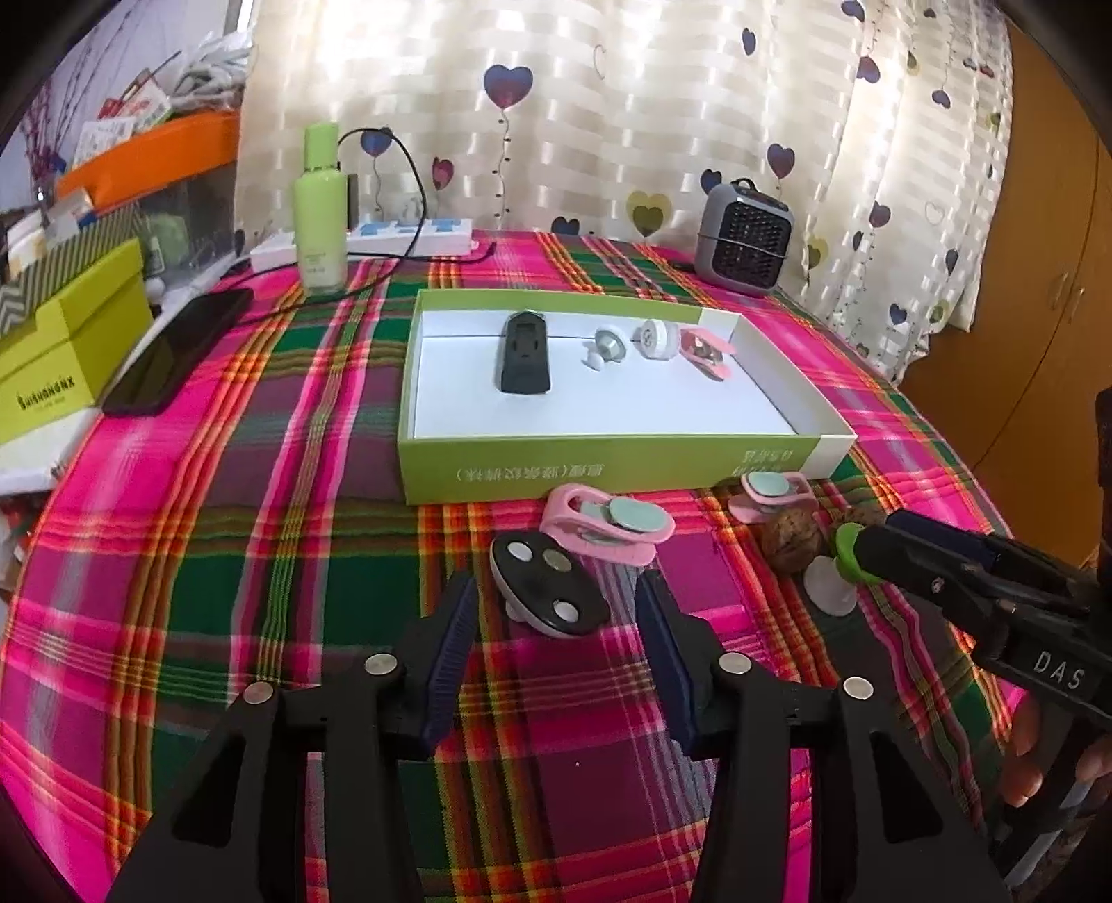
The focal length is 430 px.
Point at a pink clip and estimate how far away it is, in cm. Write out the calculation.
Location: (605, 532)
Edges: (544, 510), (664, 541)
Span in the image = sqrt((664 - 544)^2 + (541 - 510)^2) = 124 px
Physical span: about 4.7 cm
Depth = focal length * physical span / span in the image = 430 * 4.7 / 124 = 16.3 cm
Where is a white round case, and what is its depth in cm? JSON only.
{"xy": [657, 339], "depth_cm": 27.0}
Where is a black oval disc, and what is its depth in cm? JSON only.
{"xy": [550, 587], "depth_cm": 13.4}
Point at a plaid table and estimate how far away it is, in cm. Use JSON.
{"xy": [279, 556], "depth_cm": 14.3}
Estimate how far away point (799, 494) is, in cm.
18.5
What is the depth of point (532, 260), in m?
0.420
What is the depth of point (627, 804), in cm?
10.2
